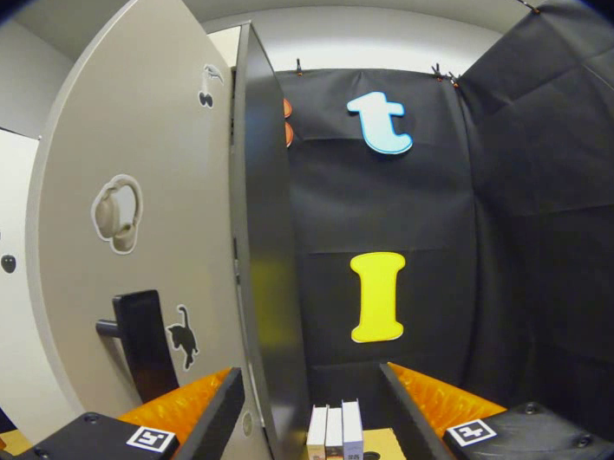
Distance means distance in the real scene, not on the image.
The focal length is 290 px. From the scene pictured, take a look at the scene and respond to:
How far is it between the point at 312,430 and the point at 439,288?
0.585m

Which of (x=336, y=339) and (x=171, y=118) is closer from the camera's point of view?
(x=171, y=118)

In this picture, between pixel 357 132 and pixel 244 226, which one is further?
pixel 357 132

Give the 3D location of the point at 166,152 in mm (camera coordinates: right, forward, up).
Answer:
(-115, 199, 75)

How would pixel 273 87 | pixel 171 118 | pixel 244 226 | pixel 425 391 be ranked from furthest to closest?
pixel 273 87
pixel 244 226
pixel 171 118
pixel 425 391

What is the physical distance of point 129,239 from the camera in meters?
0.152

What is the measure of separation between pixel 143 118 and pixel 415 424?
0.847 feet

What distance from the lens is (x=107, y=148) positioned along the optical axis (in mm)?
132

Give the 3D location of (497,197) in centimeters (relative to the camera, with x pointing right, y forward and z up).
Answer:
(57.5, 69.1, 12.3)

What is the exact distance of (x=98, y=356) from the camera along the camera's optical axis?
10.2 centimetres

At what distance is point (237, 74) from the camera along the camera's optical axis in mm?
354

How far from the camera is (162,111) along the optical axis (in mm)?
191

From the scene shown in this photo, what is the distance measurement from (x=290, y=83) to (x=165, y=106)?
2.832ft

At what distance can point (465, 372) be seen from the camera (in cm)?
70.4

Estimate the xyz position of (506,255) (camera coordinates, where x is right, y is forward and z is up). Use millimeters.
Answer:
(575, 647, -72)

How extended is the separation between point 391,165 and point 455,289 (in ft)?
1.587

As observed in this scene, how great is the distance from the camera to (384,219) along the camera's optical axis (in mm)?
794

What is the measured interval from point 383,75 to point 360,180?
551 millimetres

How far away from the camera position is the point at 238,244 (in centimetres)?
32.1

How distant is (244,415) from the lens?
0.267m

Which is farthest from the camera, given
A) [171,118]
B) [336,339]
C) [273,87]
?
[336,339]

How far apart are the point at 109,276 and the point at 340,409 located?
55.1 cm

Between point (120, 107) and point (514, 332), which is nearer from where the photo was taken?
point (120, 107)
